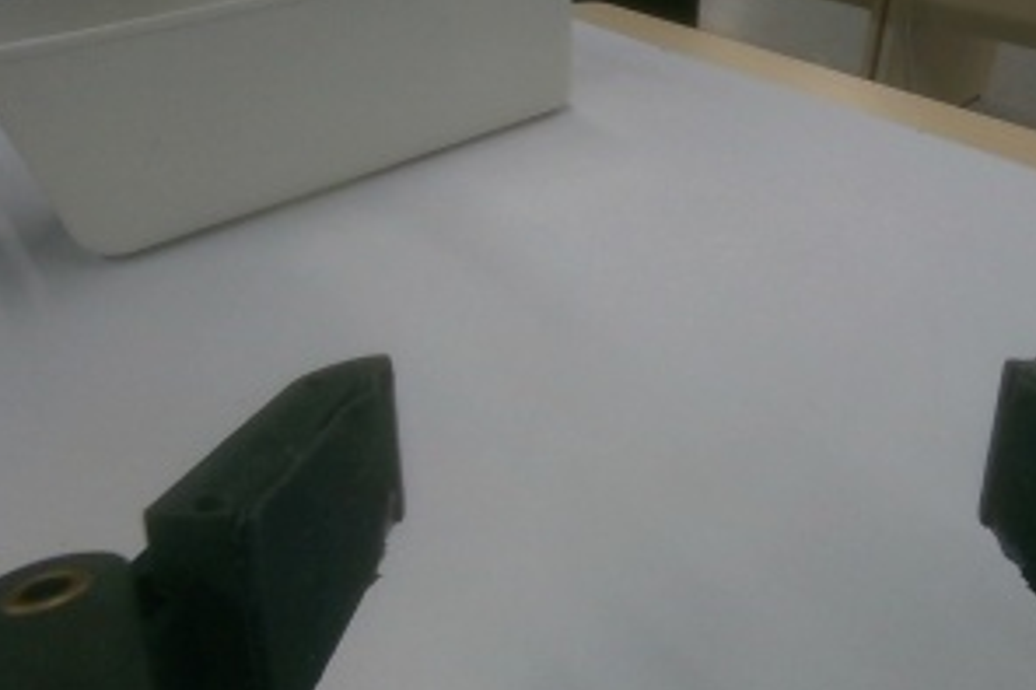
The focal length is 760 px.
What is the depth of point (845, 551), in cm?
21.2
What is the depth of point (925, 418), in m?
0.250
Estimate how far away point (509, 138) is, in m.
0.423
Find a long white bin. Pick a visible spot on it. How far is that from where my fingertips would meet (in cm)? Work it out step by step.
Where the fingertips would meet: pixel (681, 405), depth: about 11.2 cm
Long white bin: pixel (211, 82), depth: about 32.3 cm
Forward = object depth - fingertip depth = 32.3 - 11.2 = 21.1 cm
Right of the fingertips: about -18.4 cm
Down from the fingertips: about -12.2 cm
Total distance = sqrt(forward^2 + right^2 + down^2) = sqrt(21.1^2 + (-18.4)^2 + (-12.2)^2) = 30.5 cm
